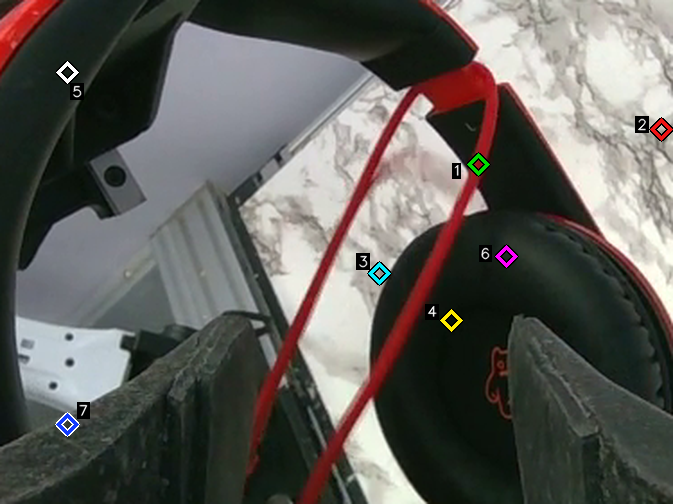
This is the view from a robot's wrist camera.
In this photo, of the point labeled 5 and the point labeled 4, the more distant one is the point labeled 4.
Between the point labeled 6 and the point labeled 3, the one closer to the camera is the point labeled 6.
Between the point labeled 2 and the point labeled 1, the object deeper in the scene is the point labeled 2.
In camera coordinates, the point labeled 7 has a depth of 9.7 centimetres.
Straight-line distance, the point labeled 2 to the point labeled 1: 40.8 centimetres.
